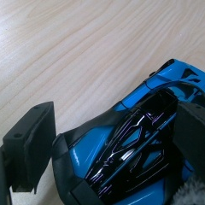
The distance from the camera to the spot at (151, 19) is 22.0cm.
The actual distance between the spot at (25, 31) and the car located at (138, 144) is close to 15.8cm.
Between the car located at (138, 144) and the spot at (56, 84), the one lying at greater depth is the spot at (56, 84).
The z-distance from the camera to the spot at (172, 118) is 10.0cm.
The spot at (127, 72) has a depth from the camera of 17.2cm.
Relative to the camera, the spot at (175, 139) sits at a depth of 9.3cm.
A string stretched from the spot at (151, 19) to the spot at (175, 139) would measure 17.3cm.
The z-distance from the camera to the spot at (140, 67) is 17.7cm.
